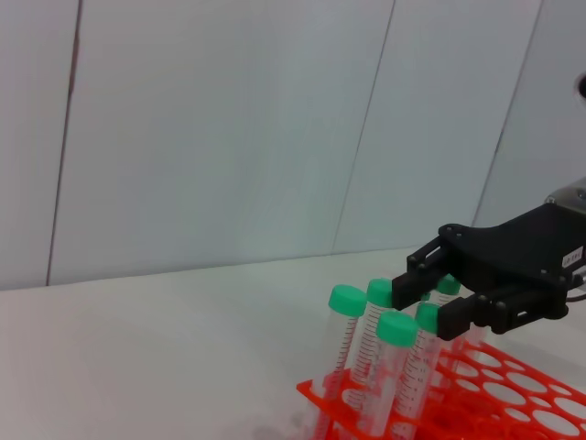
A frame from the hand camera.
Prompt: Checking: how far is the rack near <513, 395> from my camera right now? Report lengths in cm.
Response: ~39.7 cm.

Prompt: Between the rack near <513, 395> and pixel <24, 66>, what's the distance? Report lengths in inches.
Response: ~17.3 in.

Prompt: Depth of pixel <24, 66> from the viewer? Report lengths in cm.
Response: ~43.7 cm.

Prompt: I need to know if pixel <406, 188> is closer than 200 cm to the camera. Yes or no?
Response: Yes.

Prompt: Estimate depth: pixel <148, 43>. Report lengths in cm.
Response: ~49.3 cm.

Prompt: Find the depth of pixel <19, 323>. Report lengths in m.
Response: ~0.434 m.

